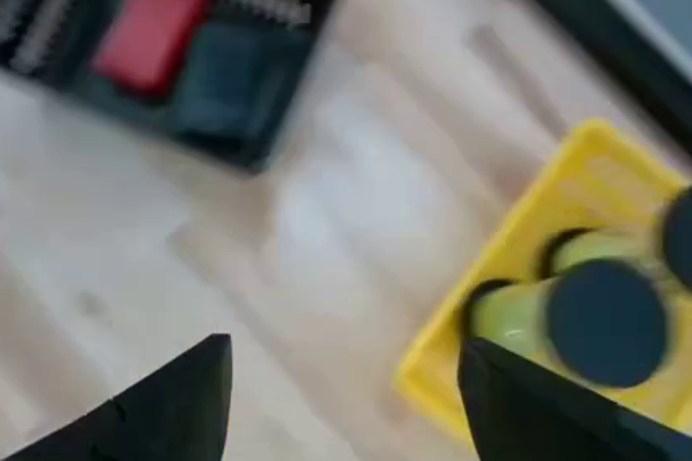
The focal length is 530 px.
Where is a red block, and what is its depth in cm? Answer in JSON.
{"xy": [138, 59], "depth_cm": 27.8}
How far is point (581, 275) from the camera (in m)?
0.19
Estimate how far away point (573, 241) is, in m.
0.27
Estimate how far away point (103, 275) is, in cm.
28.2
